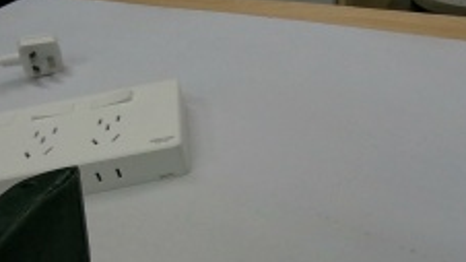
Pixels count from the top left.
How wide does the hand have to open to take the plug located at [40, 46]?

1.4 in

